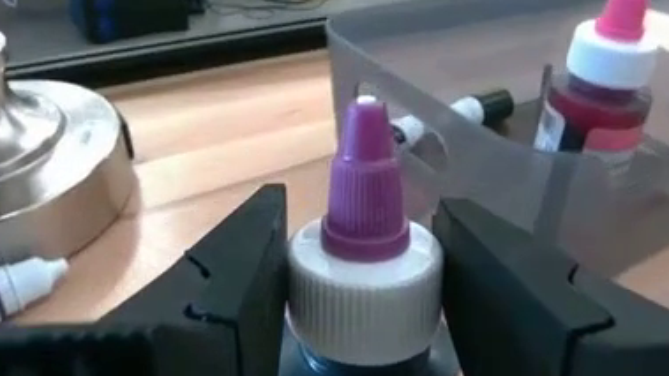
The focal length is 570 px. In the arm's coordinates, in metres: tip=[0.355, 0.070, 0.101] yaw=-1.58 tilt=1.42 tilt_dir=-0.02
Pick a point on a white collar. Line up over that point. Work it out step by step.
White collar: pixel (362, 295)
Spot straight below the gripper: below the image
Offset right in the image ~ -0.004 m
Offset up in the image ~ -0.025 m (measured in the arm's xy plane; from this camera angle, the point appears above the landing spot)
Image right, in the arm's axes = (cos(yaw), sin(yaw)) = (cos(-1.58), sin(-1.58)) = (-0.009, -1.000)
Image up, in the arm's axes = (-sin(yaw), cos(yaw)) = (1.000, -0.009)
Move = offset right * image right + offset up * image up = -0.004 * (-0.009, -1.000) + (-0.025) * (1.000, -0.009) = (-0.025, 0.004) m
New position = tip + move = (0.355, 0.070) + (-0.025, 0.004) = (0.330, 0.074) m
Distance to move = sqrt((-0.025)**2 + 0.004**2) = 0.025 m
Lined up before the move (within 0.02 m)? 0.025 >= 0.02, so no
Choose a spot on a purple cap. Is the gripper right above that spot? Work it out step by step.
Purple cap: pixel (364, 184)
Spot straight below the gripper: below the image
Offset right in the image ~ -0.005 m
Offset up in the image ~ -0.016 m (measured in the arm's xy plane; from this camera angle, the point appears above the landing spot)
Image right, in the arm's axes = (cos(yaw), sin(yaw)) = (cos(-1.58), sin(-1.58)) = (-0.009, -1.000)
Image up, in the arm's axes = (-sin(yaw), cos(yaw)) = (1.000, -0.009)
Move = offset right * image right + offset up * image up = -0.005 * (-0.009, -1.000) + (-0.016) * (1.000, -0.009) = (-0.016, 0.005) m
New position = tip + move = (0.355, 0.070) + (-0.016, 0.005) = (0.339, 0.075) m
Distance to move = sqrt((-0.016)**2 + 0.005**2) = 0.017 m
Lined up (within 0.02 m)? 0.017 < 0.02, so yes
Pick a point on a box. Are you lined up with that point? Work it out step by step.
Box: pixel (666, 127)
Spot straight below the gripper: below the image
Offset right in the image ~ 0.187 m
Offset up in the image ~ 0.183 m
Image right, in the arm's axes = (cos(yaw), sin(yaw)) = (cos(-1.58), sin(-1.58)) = (-0.009, -1.000)
Image up, in the arm's axes = (-sin(yaw), cos(yaw)) = (1.000, -0.009)
Move = offset right * image right + offset up * image up = 0.187 * (-0.009, -1.000) + 0.183 * (1.000, -0.009) = (0.181, -0.189) m
New position = tip + move = (0.355, 0.070) + (0.181, -0.189) = (0.536, -0.119) m
Distance to move = sqrt(0.181**2 + (-0.189)**2) = 0.262 m
Lined up (within 0.02 m)? 0.262 >= 0.02, so no
